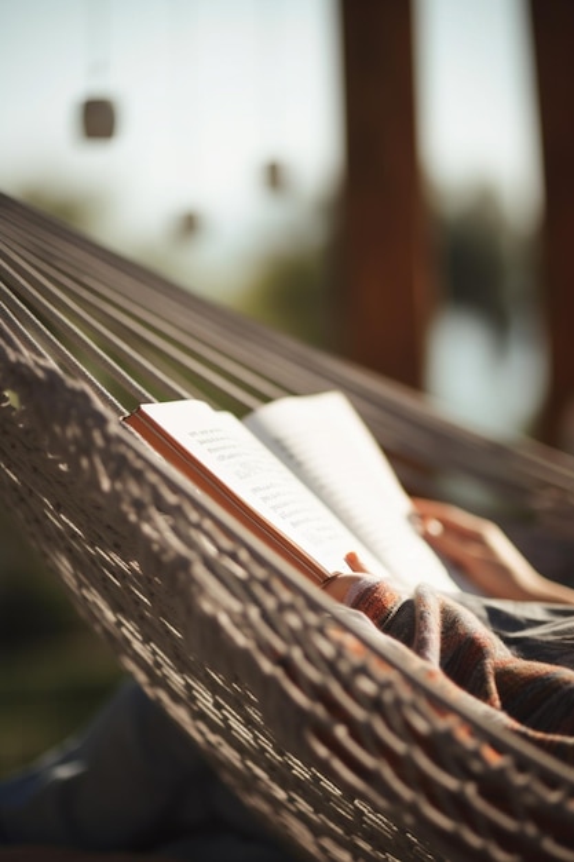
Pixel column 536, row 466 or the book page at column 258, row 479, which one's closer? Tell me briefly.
That would be the book page at column 258, row 479.

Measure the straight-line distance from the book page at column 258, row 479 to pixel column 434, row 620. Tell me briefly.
The distance is about 14.5 cm.

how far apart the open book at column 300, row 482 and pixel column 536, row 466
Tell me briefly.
Around 28.1 cm.

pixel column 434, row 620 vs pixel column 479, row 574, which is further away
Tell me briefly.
Farther: pixel column 479, row 574

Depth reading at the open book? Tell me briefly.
Its depth is about 102.6 cm.

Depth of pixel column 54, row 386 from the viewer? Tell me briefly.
Close to 88.2 cm.

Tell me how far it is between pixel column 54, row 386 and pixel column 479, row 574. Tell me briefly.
About 37.9 cm apart.

